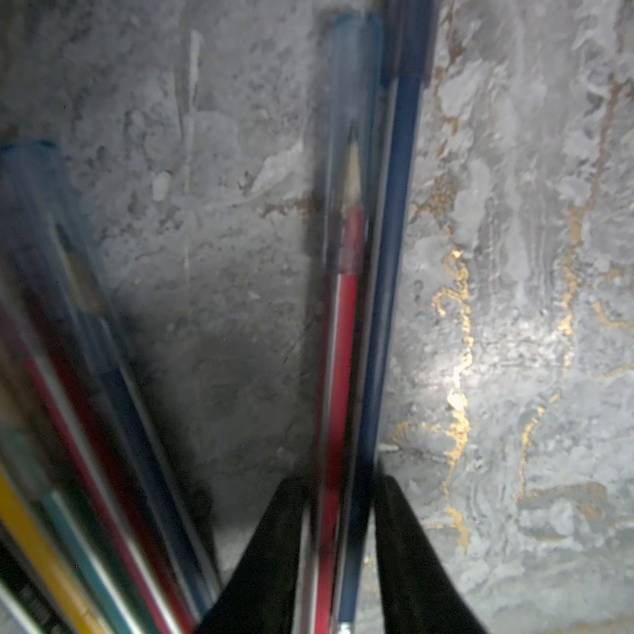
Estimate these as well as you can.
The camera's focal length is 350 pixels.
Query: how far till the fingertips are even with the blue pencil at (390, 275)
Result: Looks like 1.2 centimetres.
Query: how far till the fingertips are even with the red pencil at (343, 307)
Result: Looks like 0.9 centimetres.
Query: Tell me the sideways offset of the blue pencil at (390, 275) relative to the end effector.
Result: Roughly 1.1 centimetres right.
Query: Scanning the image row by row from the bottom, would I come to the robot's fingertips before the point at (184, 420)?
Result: Yes.
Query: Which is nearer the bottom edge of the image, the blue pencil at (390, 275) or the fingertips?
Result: The fingertips are closer to the bottom edge than the blue pencil at (390, 275).
